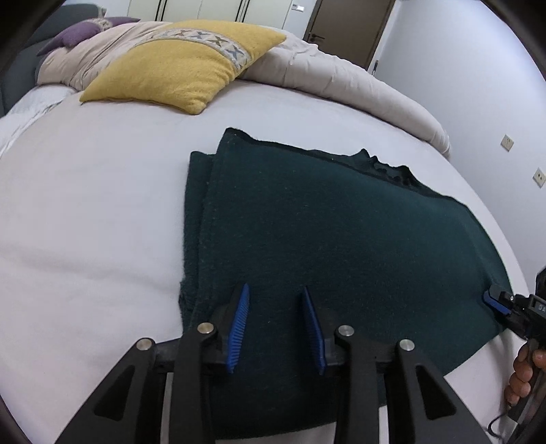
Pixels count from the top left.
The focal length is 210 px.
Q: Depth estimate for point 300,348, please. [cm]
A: The depth is 10.1 cm.
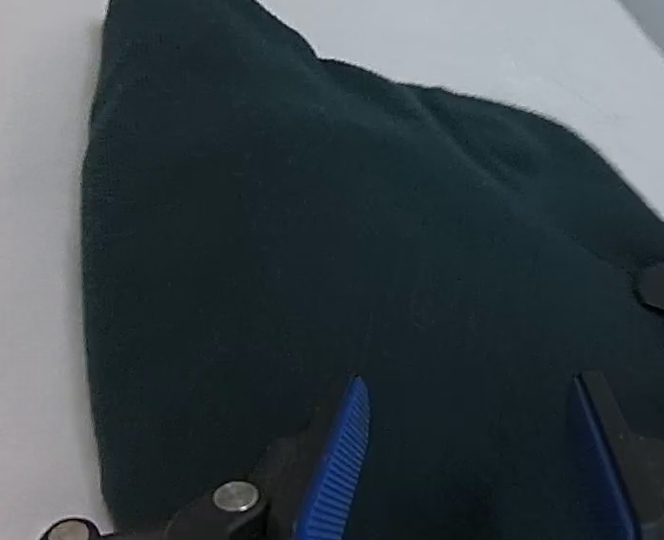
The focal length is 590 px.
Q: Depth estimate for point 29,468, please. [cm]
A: The depth is 15.3 cm.
